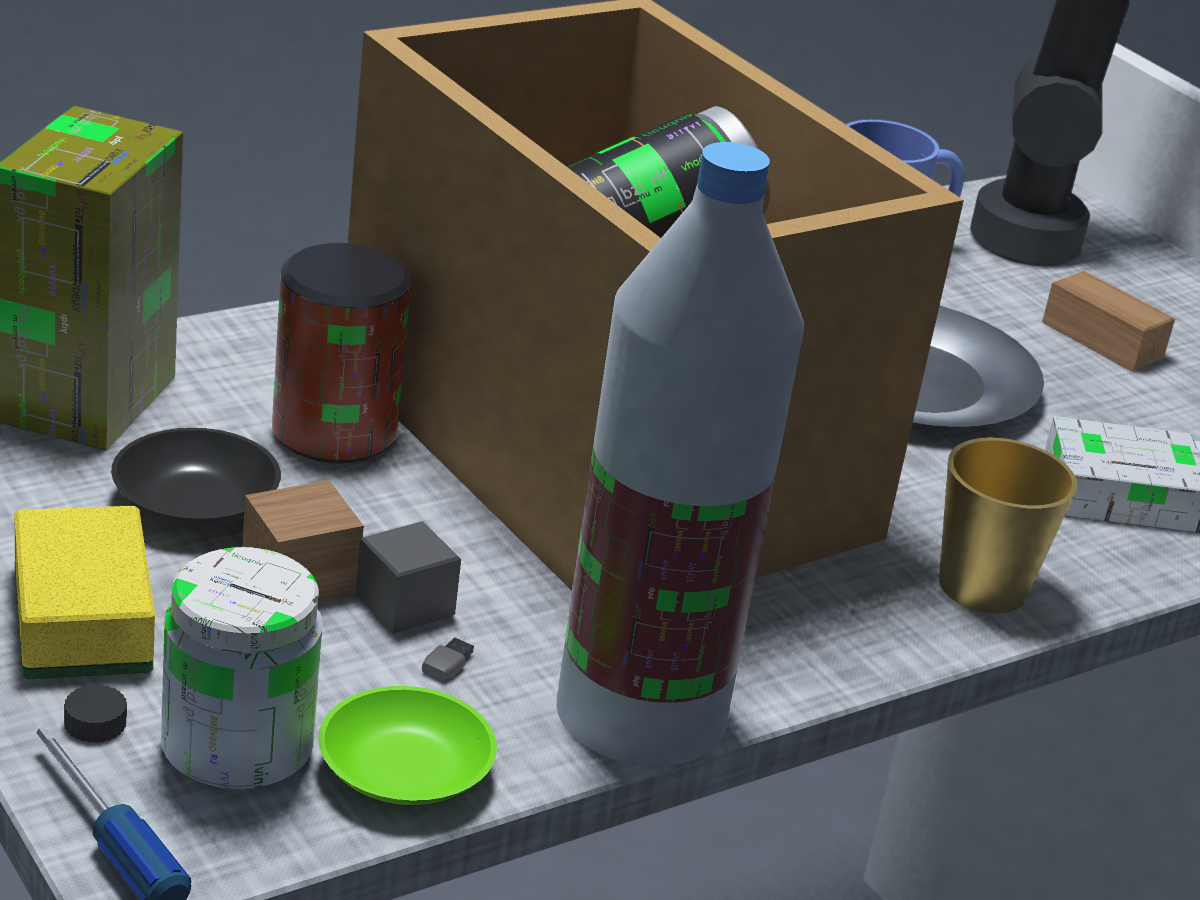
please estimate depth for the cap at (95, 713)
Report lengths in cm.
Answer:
110
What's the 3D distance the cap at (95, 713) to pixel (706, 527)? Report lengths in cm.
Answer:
31
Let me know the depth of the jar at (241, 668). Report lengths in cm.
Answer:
104
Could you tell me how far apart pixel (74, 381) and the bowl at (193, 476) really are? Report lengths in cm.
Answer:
9
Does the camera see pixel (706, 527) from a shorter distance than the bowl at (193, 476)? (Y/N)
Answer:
Y
